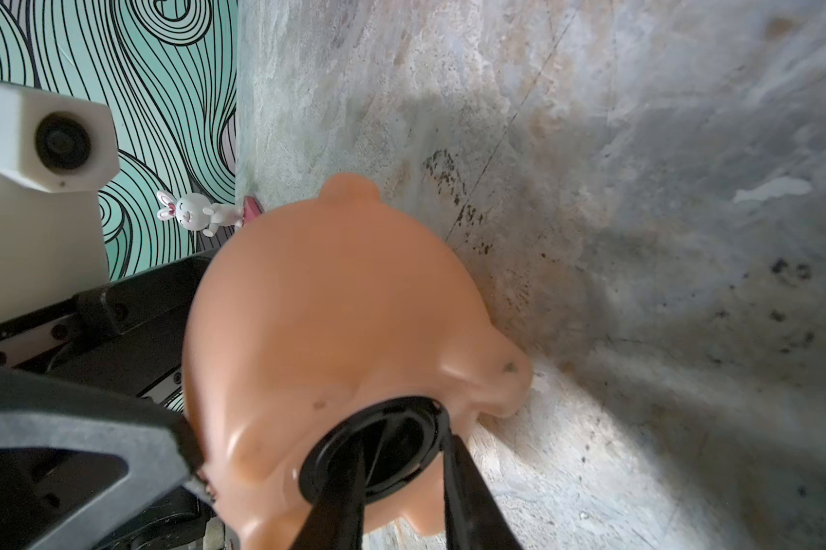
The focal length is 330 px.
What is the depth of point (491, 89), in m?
0.131
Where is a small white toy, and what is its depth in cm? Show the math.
Position in the image: (200, 216)
Endpoints: (191, 230), (203, 195)
Span in pixels = sqrt((203 - 191)^2 + (230 - 195)^2) = 37 px
True span: about 4.3 cm
Distance from the camera = focal length * true span / span in pixels = 330 * 4.3 / 37 = 38.4 cm
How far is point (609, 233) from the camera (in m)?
0.100
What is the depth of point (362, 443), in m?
0.090
